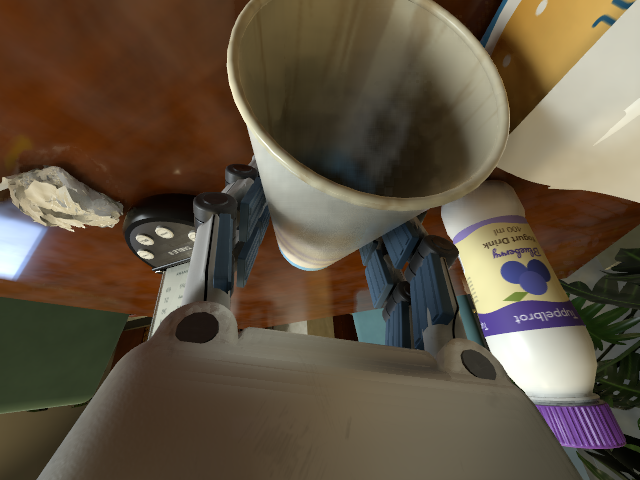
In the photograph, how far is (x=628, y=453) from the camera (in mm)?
347

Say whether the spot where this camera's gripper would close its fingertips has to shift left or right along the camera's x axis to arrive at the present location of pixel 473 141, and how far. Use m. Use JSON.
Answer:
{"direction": "right", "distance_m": 0.050}

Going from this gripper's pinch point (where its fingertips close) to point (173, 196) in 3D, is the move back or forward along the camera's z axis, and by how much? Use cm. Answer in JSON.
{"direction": "forward", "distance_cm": 5.2}

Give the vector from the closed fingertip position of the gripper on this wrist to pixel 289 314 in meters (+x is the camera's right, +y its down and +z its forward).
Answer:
(-0.083, 0.216, 0.528)

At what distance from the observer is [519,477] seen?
1.55 inches

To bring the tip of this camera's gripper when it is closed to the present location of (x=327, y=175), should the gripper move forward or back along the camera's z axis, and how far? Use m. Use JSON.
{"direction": "forward", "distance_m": 0.023}

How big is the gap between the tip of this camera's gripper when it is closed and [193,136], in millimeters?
97

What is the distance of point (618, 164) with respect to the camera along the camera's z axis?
90 millimetres

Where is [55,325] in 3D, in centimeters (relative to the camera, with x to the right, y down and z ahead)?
(-84.5, 27.3, 79.7)

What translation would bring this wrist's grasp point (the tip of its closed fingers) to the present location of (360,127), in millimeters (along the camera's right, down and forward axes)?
(21, -47, -14)

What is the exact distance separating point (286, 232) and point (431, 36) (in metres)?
0.093

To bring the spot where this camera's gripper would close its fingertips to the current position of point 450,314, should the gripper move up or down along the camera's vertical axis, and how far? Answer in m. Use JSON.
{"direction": "down", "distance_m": 0.035}

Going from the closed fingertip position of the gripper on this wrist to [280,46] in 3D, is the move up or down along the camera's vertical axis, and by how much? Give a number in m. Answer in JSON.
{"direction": "up", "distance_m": 0.055}

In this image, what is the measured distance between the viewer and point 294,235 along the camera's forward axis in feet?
0.339

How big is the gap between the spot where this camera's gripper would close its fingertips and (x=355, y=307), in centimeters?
55.1

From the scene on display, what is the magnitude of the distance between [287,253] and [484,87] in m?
0.117

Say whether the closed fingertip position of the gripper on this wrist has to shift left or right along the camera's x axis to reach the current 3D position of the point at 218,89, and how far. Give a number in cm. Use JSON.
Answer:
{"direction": "left", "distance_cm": 5.5}

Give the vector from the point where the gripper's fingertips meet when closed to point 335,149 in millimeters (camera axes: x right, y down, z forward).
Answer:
(9, -41, 3)

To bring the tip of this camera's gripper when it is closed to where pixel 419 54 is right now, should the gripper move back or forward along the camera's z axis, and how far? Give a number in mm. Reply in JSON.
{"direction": "back", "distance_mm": 50}

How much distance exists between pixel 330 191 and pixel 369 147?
0.100 meters
